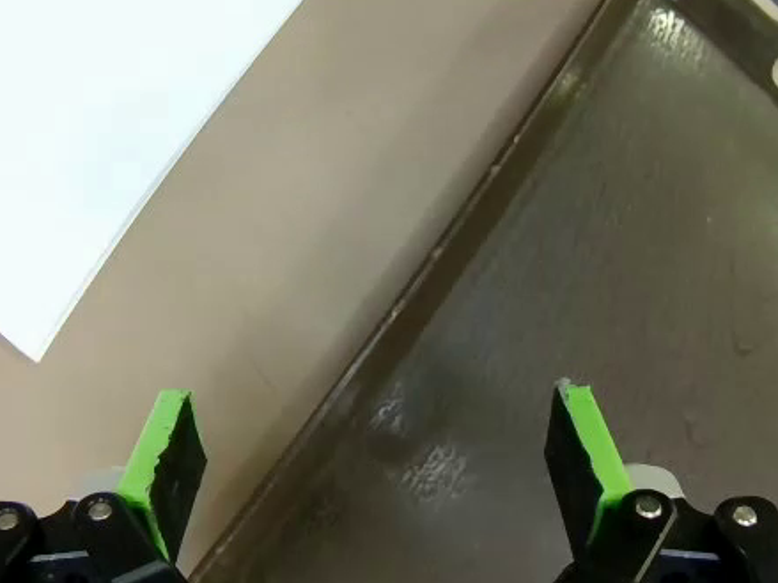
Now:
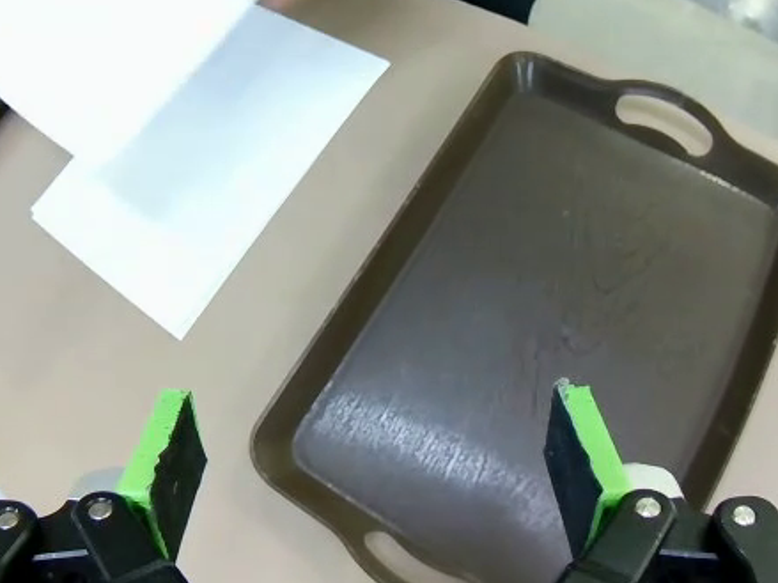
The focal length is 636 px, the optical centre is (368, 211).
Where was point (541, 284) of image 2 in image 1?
[665, 334]
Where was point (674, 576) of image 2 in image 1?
on the gripper
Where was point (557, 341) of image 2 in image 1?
[675, 428]
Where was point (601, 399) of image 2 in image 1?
hidden
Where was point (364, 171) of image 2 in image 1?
[388, 73]
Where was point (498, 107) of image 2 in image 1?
[625, 11]
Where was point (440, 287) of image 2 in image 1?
[517, 327]
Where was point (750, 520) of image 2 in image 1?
on the gripper
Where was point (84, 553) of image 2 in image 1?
on the gripper
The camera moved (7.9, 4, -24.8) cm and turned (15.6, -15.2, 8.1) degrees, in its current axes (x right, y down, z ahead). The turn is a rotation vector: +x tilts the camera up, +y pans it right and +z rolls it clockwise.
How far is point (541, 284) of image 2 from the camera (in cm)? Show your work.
Match in image 1: (665, 334)
Lens distortion: too large to triangulate
Depth: about 43.9 cm
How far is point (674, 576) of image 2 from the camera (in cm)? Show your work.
Match in image 1: it moves with the camera, so can't triangulate
Depth: about 8.9 cm
